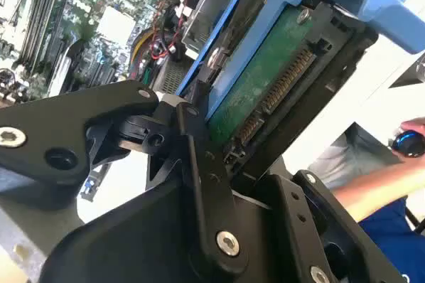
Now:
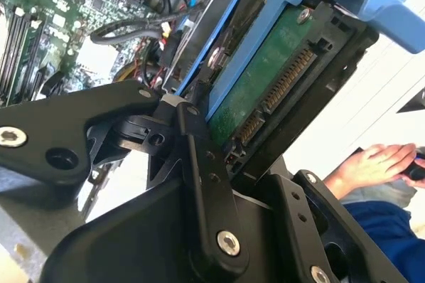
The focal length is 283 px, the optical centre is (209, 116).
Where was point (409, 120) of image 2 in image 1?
[403, 96]
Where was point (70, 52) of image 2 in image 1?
[90, 22]
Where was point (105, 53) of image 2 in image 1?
[124, 22]
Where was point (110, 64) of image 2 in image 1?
[127, 34]
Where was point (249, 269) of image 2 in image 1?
on the gripper
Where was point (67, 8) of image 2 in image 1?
out of view
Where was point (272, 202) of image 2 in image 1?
on the gripper
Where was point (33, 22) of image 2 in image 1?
out of view
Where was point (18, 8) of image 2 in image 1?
out of view
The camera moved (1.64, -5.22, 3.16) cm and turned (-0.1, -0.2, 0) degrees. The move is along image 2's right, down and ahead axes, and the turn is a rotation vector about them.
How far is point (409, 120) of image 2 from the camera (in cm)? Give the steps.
Match in image 1: (403, 96)
Lens distortion: small
Corrected for the turn = (403, 96) rotated by (0.1, 0.2, 0) degrees = (404, 95)
Shift in y = 95 - 120 = -25 px
Pixels from centre = 95 - 116 = -21 px
Depth = (focal length × move down - pixels from centre × move ahead) / shift = (283 × (-5.22) - (-21) × 3.16) / (-25) = (-1477.26 - (-66.36)) / (-25) = -1410.9 / (-25) = 56.4 cm
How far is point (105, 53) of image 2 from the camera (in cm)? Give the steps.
Match in image 1: (124, 22)
Lens distortion: small
Corrected for the turn = (124, 22) rotated by (0.1, 0.2, 0) degrees = (125, 22)
Shift in y = 22 - 53 = -31 px
Pixels from centre = 22 - 116 = -94 px
Depth = (focal length × move down - pixels from centre × move ahead) / shift = (283 × (-5.22) - (-94) × 3.16) / (-31) = (-1477.26 - (-297.04)) / (-31) = -1180.22 / (-31) = 38.1 cm
